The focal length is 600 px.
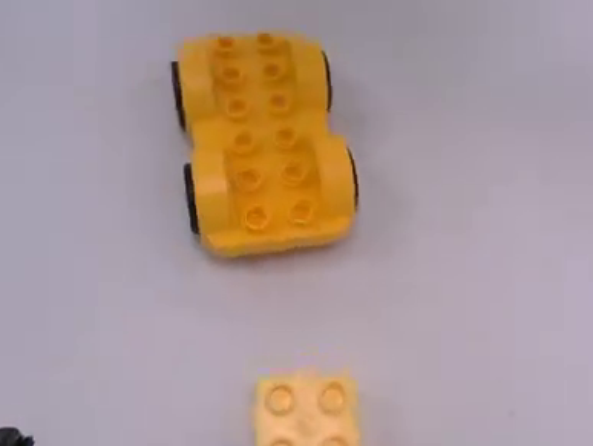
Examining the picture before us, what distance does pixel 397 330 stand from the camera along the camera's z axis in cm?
21.8

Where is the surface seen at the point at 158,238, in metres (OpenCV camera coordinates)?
(-0.052, 0.006, 0.230)

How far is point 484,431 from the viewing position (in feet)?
0.665

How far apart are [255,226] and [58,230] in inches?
3.07

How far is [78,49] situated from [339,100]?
117 mm

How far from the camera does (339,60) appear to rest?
277 millimetres

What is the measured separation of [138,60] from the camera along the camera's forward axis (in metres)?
0.269

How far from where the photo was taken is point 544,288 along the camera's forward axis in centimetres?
22.9

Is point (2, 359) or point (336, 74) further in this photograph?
point (336, 74)

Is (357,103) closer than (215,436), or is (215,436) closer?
(215,436)

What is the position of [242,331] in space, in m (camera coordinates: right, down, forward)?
(-0.019, 0.039, 0.214)

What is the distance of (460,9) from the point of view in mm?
297

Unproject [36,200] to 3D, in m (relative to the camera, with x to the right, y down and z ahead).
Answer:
(-0.100, -0.009, 0.234)

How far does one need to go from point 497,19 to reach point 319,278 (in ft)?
0.550

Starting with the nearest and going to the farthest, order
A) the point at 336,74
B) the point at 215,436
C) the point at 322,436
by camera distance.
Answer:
the point at 322,436
the point at 215,436
the point at 336,74

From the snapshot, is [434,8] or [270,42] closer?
[270,42]

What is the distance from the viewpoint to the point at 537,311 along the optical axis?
225 mm

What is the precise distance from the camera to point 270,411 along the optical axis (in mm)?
180

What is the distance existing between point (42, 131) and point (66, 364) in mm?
99

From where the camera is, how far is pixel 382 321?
219mm

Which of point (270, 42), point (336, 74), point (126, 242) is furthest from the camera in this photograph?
point (336, 74)

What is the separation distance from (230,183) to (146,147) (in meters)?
0.052

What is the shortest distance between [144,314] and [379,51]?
160 millimetres
